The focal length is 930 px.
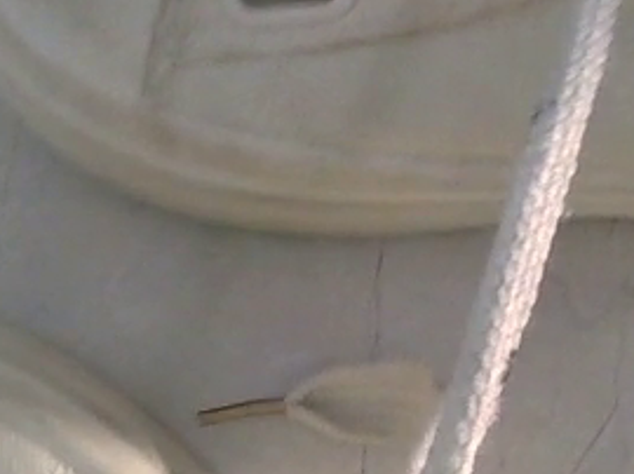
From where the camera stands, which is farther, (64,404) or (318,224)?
(318,224)

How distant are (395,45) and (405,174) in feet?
0.073

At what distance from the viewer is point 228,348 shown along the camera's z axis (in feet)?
0.658

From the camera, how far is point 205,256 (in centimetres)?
20.7

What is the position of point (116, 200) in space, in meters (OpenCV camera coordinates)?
(-0.045, -0.008, 0.215)

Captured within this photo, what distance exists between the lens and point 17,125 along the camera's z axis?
225 mm

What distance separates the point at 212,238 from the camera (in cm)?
20.8

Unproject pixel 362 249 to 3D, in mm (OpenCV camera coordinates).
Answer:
(10, 3, 201)

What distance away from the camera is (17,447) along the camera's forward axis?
0.516 feet

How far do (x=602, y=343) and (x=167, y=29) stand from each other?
0.104 meters

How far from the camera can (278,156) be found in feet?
0.552

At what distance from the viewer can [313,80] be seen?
0.164 metres

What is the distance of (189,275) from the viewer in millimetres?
207

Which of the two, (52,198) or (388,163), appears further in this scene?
(52,198)

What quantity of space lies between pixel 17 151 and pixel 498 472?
0.132 meters

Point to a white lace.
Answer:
(520,231)

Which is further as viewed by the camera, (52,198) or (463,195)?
(52,198)

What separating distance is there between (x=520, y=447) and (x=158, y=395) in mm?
78
